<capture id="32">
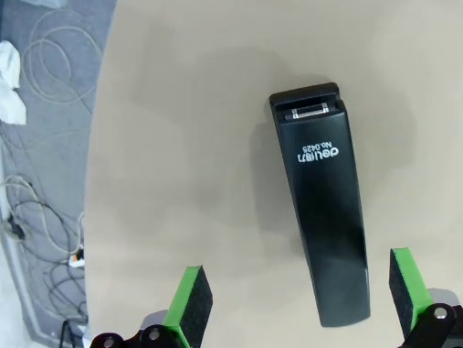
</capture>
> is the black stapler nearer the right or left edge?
right
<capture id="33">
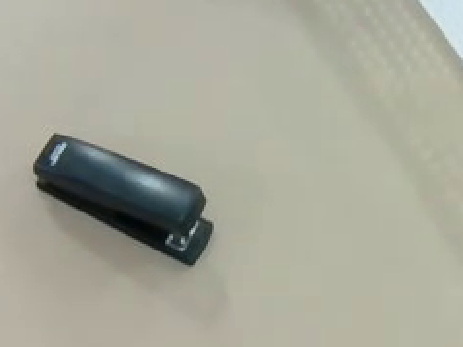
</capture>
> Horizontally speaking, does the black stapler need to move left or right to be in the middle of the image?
right
